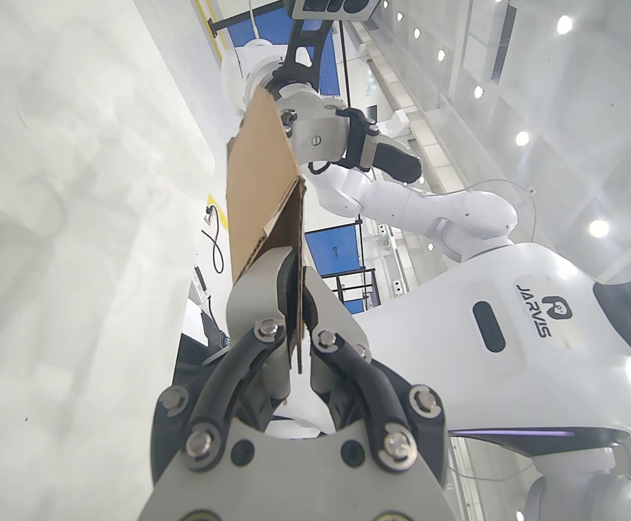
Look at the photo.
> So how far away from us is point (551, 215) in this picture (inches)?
146.6
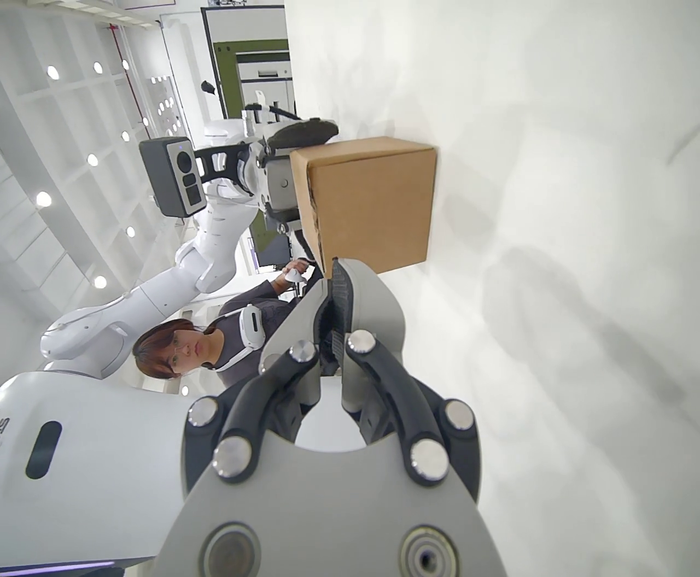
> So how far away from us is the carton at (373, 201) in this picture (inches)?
6.6
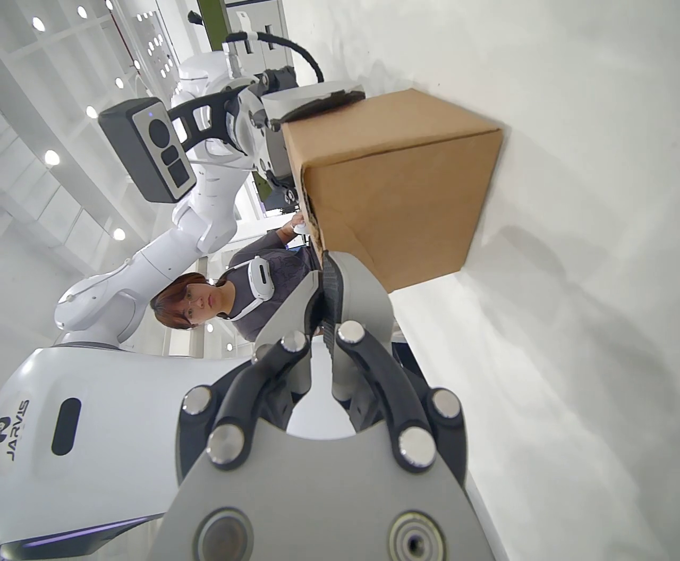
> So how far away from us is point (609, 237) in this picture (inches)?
2.7
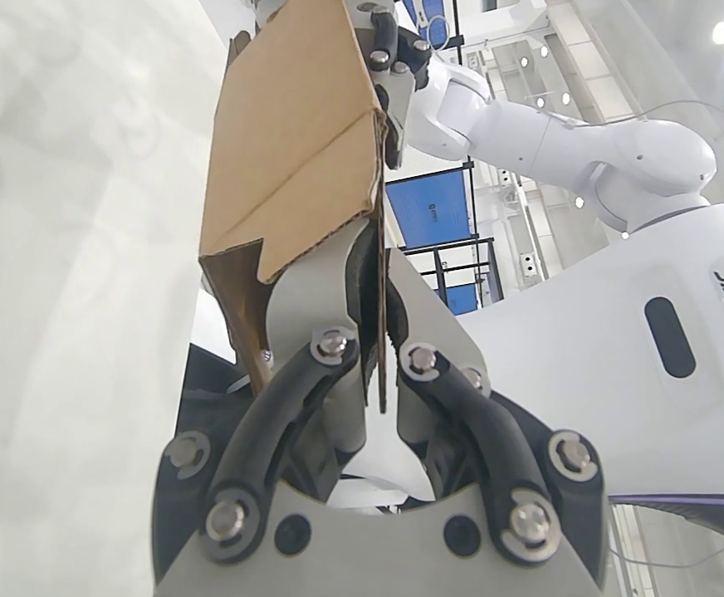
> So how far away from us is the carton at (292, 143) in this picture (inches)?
5.1
